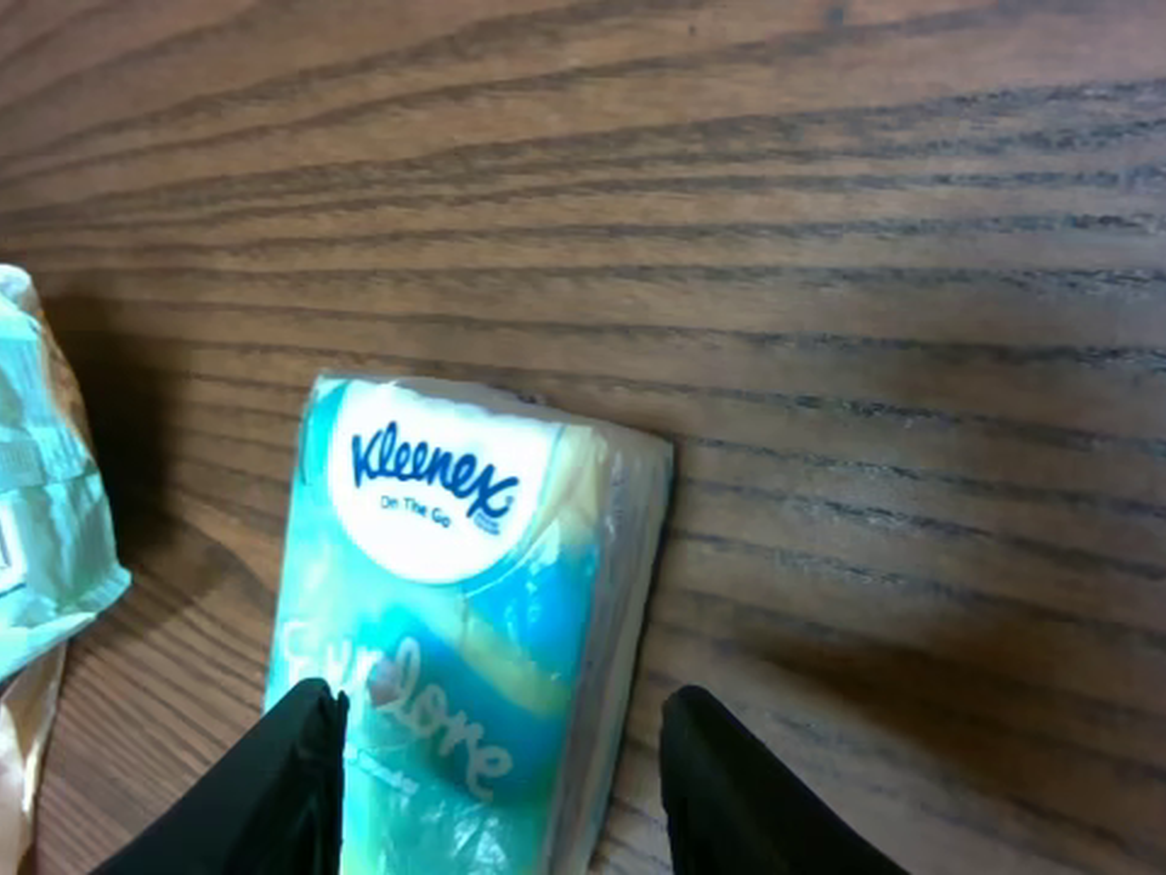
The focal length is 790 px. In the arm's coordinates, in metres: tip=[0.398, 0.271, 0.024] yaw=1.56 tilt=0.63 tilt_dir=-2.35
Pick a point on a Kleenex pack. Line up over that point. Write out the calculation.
Kleenex pack: pixel (462, 584)
Going straight down, the gripper lands at: (545, 708)
Error right in the image ≈ -0.011 m
Error up in the image ≈ 0.015 m
Image right, in the arm's axes = (cos(yaw), sin(yaw)) = (cos(1.56), sin(1.56)) = (0.011, 1.000)
Image up, in the arm's axes = (-sin(yaw), cos(yaw)) = (-1.000, 0.011)
Move = error right * image right + error up * image up = -0.011 * (0.011, 1.000) + 0.015 * (-1.000, 0.011) = (-0.015, -0.011) m
Target = tip + move = (0.398, 0.271) + (-0.015, -0.011) = (0.383, 0.260) m
Length of the move = sqrt((-0.015)^2 + (-0.011)^2) = 0.019 m
Lined up before the move (within 0.02 m)? 0.019 < 0.02, so yes
